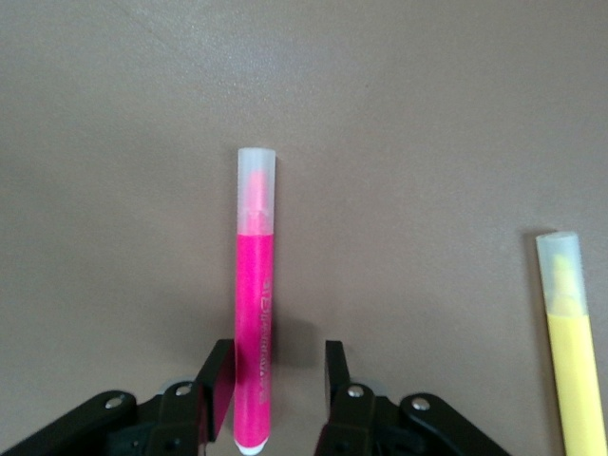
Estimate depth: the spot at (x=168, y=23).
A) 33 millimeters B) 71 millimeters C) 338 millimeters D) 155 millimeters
D
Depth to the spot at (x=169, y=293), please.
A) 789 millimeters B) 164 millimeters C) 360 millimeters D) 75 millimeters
B
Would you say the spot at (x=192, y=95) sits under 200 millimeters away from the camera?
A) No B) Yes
B
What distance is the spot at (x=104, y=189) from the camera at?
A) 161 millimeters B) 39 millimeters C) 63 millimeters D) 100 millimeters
A
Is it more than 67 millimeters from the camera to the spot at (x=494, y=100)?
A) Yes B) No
A
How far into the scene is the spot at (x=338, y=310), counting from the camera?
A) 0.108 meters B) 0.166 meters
B
